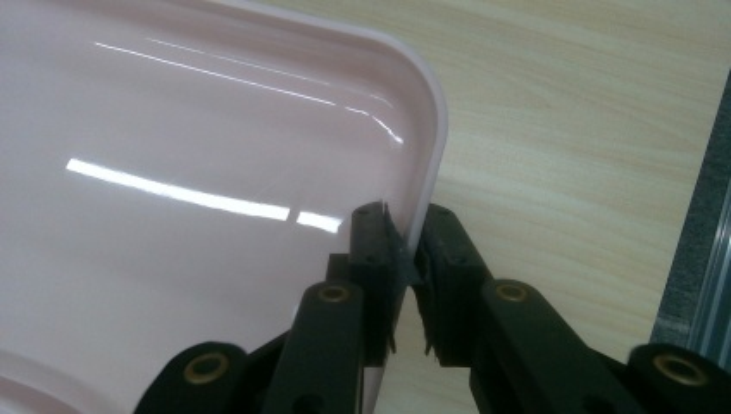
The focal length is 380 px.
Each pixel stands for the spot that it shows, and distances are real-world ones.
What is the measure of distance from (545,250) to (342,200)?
121 millimetres

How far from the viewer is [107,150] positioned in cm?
15.8

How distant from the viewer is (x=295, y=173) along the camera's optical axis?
0.145m

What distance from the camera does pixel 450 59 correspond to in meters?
0.199

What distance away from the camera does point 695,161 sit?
0.621ft

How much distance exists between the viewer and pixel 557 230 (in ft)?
0.644

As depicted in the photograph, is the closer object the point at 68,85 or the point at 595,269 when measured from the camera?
the point at 68,85

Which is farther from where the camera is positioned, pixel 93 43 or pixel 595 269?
pixel 595 269

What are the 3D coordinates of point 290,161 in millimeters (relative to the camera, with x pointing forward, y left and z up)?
(145, 29, 17)

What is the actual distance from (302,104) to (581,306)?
17.4 cm

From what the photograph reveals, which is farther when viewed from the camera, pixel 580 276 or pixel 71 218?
pixel 580 276

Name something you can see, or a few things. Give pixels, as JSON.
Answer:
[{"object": "grey rail", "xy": [699, 259]}]

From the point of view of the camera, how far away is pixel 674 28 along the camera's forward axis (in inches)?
7.44

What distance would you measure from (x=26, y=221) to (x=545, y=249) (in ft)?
0.812

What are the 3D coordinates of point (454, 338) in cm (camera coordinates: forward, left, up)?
(7.3, -1.7, -2.6)

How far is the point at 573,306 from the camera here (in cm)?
19.7

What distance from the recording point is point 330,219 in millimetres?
143

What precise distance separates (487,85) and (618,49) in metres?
0.068
